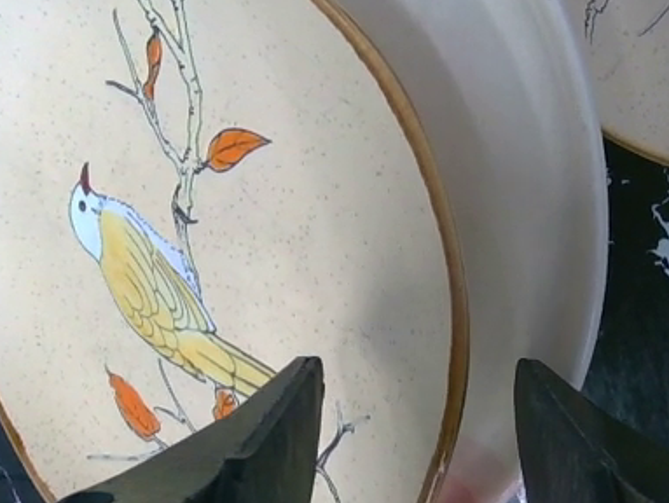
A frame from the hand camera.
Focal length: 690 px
From the viewpoint of this photo, the surface at column 460, row 133 is 14.0 cm away.
In this image, the depth of the surface at column 327, row 322 is roughly 17.0 cm.
The surface at column 42, row 418 and the surface at column 446, row 170 differ in depth, and the closer of them is the surface at column 446, row 170.
In this image, the depth of the surface at column 638, row 385 is roughly 22.0 cm.
